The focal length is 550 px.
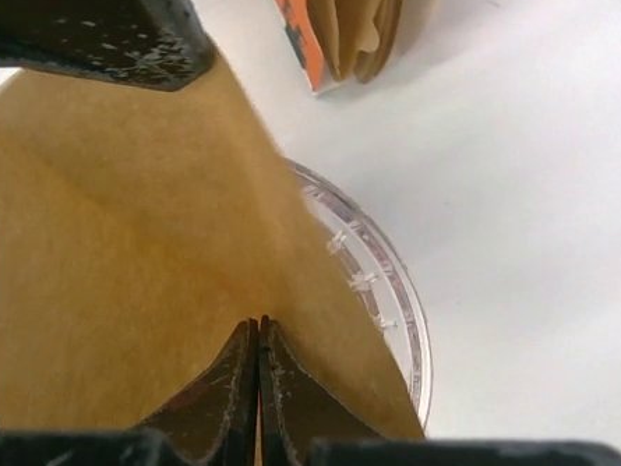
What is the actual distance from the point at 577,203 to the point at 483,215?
0.178 ft

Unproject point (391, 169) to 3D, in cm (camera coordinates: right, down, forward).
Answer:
(4.7, -3.7, 32.4)

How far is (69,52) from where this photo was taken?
78 millimetres

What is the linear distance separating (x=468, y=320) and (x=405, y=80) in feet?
0.479

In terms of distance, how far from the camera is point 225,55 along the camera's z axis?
0.316 metres

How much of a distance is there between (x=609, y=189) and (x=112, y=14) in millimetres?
325

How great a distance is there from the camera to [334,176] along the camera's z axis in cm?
32.4

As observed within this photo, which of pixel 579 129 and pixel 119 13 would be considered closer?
pixel 119 13

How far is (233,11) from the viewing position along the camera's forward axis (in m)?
0.314

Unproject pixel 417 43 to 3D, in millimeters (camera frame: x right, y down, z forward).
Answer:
(60, -107, 319)

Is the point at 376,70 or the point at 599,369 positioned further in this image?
the point at 599,369

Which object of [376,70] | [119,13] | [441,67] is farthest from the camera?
[441,67]

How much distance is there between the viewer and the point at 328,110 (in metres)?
0.321

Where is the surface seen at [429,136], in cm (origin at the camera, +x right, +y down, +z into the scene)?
(6.8, -5.6, 32.3)

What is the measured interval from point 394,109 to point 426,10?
6.0 centimetres

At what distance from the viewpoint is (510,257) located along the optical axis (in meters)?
0.331

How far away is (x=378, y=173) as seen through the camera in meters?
0.324

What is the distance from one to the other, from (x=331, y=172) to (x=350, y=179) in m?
0.012

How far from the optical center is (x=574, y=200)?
328 millimetres

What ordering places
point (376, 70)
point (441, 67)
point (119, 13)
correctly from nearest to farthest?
point (119, 13) < point (376, 70) < point (441, 67)

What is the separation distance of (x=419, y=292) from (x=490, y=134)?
10.0 cm

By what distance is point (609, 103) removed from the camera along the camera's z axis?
1.064ft

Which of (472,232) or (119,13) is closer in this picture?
(119,13)
